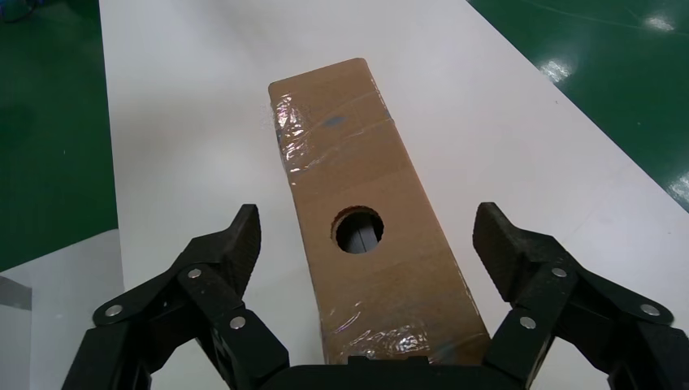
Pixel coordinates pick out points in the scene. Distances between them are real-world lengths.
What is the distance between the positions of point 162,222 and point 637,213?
1.735 ft

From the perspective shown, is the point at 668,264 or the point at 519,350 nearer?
the point at 519,350

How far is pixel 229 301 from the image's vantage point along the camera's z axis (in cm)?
9.1

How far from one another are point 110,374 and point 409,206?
9.9 cm

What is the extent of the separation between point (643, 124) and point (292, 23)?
125.9 cm

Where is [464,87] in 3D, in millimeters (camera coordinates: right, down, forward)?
(156, -148, 468)

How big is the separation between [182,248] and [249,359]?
14.77 inches

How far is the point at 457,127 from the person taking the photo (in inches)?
17.39

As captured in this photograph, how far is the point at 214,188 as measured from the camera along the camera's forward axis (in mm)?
441

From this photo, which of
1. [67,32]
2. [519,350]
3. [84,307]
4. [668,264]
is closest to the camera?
[519,350]

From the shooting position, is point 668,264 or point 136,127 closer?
point 668,264

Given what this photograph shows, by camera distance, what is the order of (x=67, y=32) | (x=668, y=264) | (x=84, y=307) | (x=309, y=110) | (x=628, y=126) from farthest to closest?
(x=67, y=32) > (x=628, y=126) > (x=84, y=307) > (x=668, y=264) > (x=309, y=110)

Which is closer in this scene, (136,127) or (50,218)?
(136,127)

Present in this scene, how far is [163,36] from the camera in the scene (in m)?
0.591

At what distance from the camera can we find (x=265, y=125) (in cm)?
47.8

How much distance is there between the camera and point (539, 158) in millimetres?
409

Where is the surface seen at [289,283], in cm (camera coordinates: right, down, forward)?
(-6.1, 9.0, 37.8)

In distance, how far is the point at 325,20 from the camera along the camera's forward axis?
563 millimetres

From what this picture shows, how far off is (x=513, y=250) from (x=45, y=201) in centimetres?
158.0

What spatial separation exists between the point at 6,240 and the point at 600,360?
1.627 m

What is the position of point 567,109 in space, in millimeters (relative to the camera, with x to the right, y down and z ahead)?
(272, -110, 433)

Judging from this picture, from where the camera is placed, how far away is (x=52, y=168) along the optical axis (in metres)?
1.294

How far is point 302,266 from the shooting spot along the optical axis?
38.4 cm
